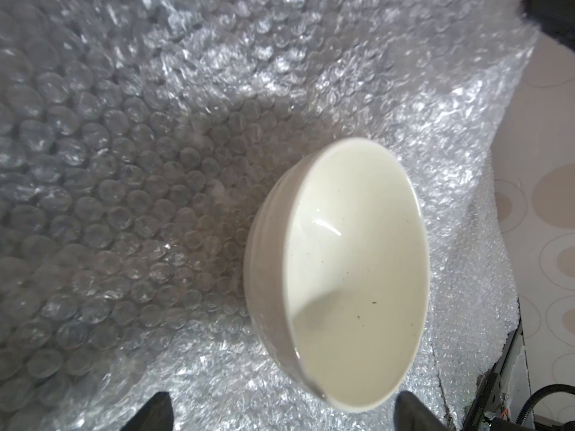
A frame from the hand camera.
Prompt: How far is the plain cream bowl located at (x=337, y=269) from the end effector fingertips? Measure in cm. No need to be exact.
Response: 10 centimeters

